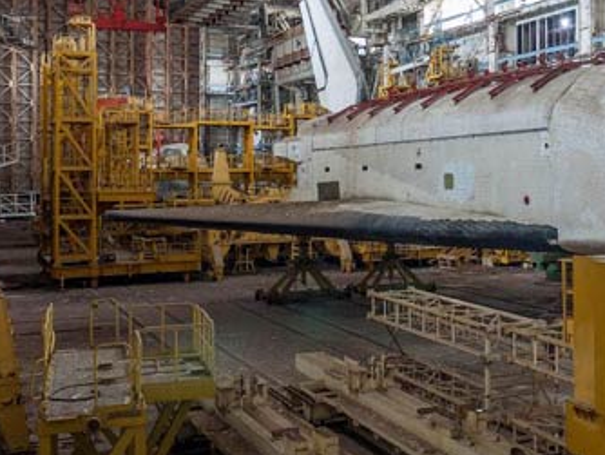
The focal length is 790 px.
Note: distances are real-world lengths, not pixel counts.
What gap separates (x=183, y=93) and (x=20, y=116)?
9026mm

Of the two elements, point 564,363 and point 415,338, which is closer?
point 564,363

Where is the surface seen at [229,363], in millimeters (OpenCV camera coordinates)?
(-1004, 1946, 12250)

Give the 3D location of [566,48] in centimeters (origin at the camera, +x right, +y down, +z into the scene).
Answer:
(747, -507, 2134)

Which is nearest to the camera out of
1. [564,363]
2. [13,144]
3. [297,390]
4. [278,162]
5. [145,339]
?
[564,363]

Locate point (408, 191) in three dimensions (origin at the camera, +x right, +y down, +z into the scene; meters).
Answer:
(1.74, -0.59, 12.85)

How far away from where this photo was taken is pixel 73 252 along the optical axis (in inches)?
865

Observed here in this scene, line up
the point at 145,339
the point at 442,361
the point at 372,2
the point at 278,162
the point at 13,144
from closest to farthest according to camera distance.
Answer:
1. the point at 442,361
2. the point at 145,339
3. the point at 278,162
4. the point at 372,2
5. the point at 13,144

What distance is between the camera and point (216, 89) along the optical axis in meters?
50.4

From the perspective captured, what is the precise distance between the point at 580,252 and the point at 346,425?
334 cm

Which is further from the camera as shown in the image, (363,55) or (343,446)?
(363,55)

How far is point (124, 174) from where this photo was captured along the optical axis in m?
23.0

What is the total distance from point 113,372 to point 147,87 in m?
42.3

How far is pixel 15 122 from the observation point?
4525cm

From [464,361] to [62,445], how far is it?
5.45 metres

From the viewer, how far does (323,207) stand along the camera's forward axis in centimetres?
1432

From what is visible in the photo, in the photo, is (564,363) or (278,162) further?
(278,162)

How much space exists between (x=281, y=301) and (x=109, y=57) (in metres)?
34.1

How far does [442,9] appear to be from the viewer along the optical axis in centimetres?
2819

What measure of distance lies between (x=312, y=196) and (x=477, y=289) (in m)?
4.86

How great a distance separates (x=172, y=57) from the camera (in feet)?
160

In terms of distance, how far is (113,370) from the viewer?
7776mm

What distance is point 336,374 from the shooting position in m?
9.37
